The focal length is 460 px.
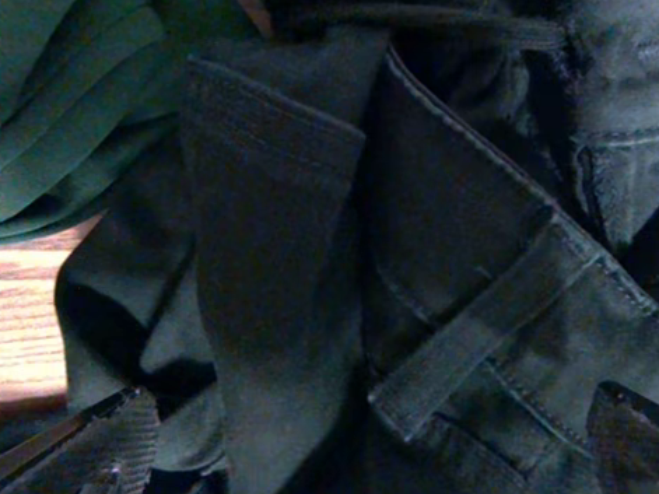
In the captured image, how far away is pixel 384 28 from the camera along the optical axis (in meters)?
0.09

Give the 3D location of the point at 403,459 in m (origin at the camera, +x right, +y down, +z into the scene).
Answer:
(0.018, 0.052, 0.110)

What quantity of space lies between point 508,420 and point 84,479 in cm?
9.0

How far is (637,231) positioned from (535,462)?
2.59 inches

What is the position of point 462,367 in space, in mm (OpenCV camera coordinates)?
(31, 28, 105)

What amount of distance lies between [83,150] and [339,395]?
0.300 feet

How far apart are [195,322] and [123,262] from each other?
26 millimetres

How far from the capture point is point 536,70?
0.11m

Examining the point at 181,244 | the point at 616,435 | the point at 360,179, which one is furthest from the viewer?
the point at 181,244

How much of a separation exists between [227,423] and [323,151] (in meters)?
0.07

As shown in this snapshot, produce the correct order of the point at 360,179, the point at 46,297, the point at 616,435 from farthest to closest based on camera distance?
1. the point at 46,297
2. the point at 360,179
3. the point at 616,435

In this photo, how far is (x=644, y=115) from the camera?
96 millimetres

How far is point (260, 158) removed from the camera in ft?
0.30

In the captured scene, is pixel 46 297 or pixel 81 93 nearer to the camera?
pixel 81 93

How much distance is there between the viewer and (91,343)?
0.12 metres

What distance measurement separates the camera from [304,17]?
96 millimetres

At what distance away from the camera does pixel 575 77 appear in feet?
0.32

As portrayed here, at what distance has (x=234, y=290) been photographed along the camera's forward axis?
0.10m

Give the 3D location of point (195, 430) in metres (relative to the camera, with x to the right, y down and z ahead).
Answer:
(-0.035, 0.049, 0.123)

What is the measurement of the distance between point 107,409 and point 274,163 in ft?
0.18

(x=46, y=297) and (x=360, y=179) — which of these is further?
(x=46, y=297)

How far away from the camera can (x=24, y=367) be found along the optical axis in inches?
6.15

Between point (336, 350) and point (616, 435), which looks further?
point (336, 350)
